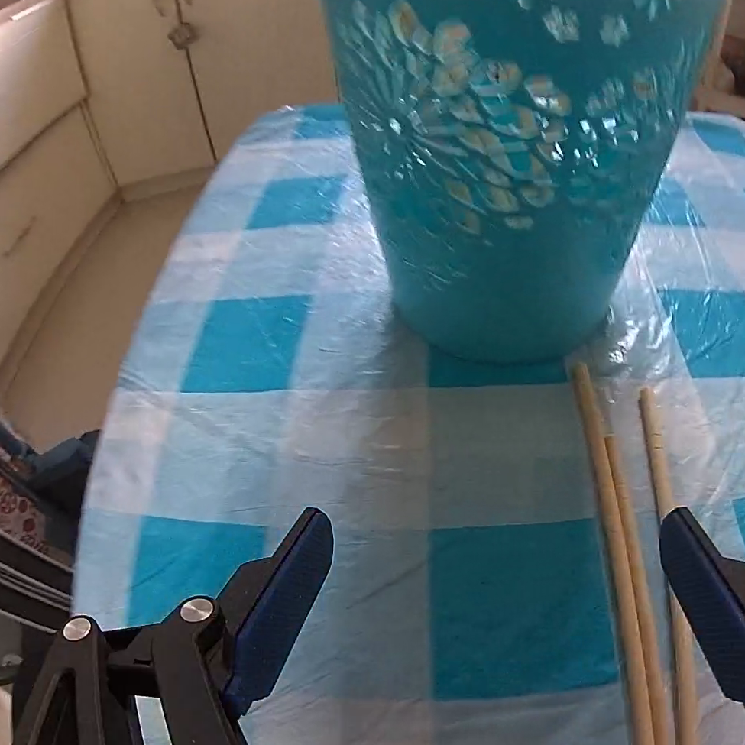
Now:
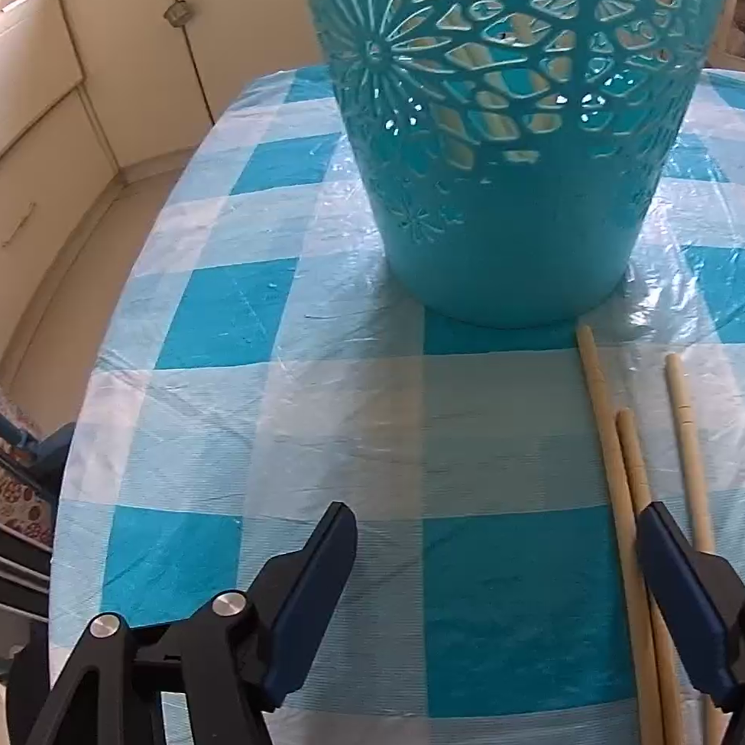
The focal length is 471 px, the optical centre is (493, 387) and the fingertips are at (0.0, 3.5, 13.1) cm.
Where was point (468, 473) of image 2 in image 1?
[469, 490]
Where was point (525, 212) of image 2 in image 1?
[520, 267]
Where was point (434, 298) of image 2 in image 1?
[438, 337]
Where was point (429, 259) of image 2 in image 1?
[435, 304]
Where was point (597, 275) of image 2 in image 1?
[581, 318]
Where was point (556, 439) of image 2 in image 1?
[547, 461]
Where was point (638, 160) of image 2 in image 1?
[618, 221]
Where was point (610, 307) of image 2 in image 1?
[591, 346]
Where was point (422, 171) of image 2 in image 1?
[434, 231]
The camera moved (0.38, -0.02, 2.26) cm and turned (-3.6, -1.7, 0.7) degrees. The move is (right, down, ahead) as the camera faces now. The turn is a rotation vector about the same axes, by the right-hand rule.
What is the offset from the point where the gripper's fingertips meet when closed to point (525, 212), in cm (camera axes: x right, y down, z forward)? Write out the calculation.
In image 1: (520, 267)
Lens distortion: too large to triangulate
Depth ≈ 11.7 cm
Right of the camera ≈ 0.8 cm
Down from the camera ≈ -4.6 cm
From the fingertips = (right, down, depth) - fingertips = (0.8, -4.6, 11.7) - (0.0, 3.5, 13.1) = (0.8, -8.1, -1.4) cm
Between the fingers? no
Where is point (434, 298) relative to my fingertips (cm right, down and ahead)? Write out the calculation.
In image 1: (438, 337)
Lens distortion: small
Without the rotation = (438, 337) rotated by (3.6, 1.7, -0.7) degrees = (451, 308)
Shift in x = 451 - 434 = 17 px
Pixels from centre = 451 - 493 = -42 px
Depth = (focal length × move right - pixels from centre × move ahead) / shift = (471 × 0.38 - (-42) × 2.26) / 17 = (178.98 - (-94.92)) / 17 = 273.9 / 17 = 16.1 cm
Right of the camera = (x - centre x) × depth / focal length = (434 - 493) × 16.1 / 471 = -2.0 cm
Down from the camera = (y - centre y) × depth / focal length = (298 - 387) × 16.1 / 471 = -3.0 cm
From the fingertips = (right, down, depth) - fingertips = (-2.0, -3.0, 16.1) - (0.0, 3.5, 13.1) = (-2.0, -6.5, 3.0) cm
Between the fingers? no
